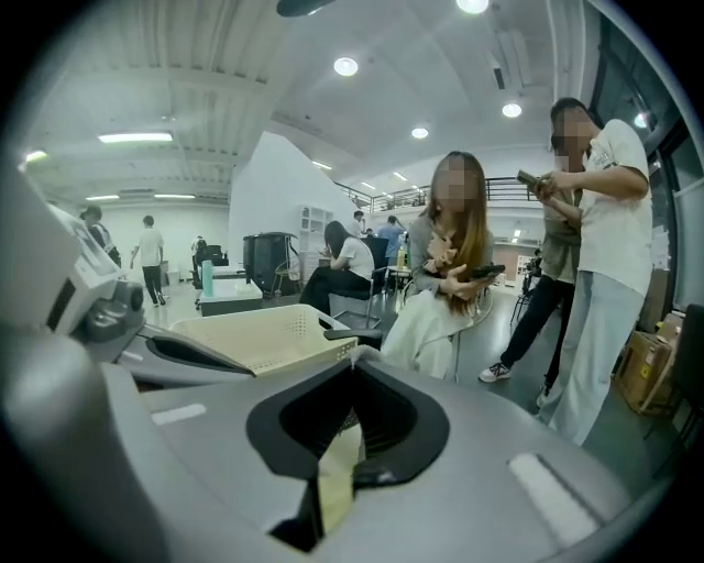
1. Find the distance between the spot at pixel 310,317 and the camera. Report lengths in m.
approx. 0.455 m
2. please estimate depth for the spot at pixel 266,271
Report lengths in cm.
approx. 247.4 cm
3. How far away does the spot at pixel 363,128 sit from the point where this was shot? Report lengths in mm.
approx. 4127 mm
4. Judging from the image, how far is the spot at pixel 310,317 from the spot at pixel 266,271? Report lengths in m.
approx. 2.403 m
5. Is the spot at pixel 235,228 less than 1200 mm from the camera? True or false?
false
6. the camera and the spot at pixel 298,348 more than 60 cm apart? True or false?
false
